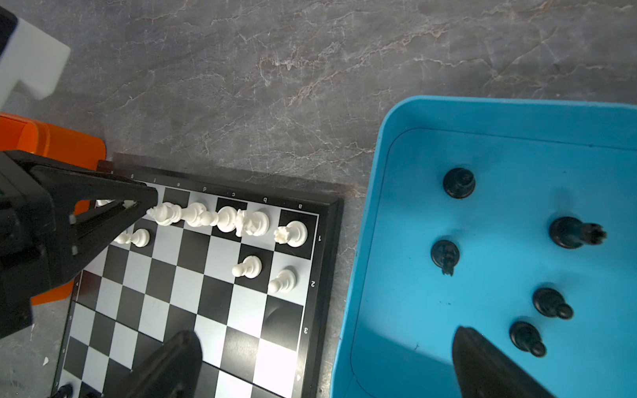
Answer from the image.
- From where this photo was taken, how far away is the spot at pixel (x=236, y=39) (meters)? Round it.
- 0.26 meters
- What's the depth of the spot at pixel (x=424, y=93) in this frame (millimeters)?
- 195 millimeters
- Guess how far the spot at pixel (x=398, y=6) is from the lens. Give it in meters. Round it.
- 0.21 meters
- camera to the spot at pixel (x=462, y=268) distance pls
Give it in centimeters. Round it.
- 18 centimeters
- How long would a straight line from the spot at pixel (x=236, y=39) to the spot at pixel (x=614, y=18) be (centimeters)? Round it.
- 29 centimeters
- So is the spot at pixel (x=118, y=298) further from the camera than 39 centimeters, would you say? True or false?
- false
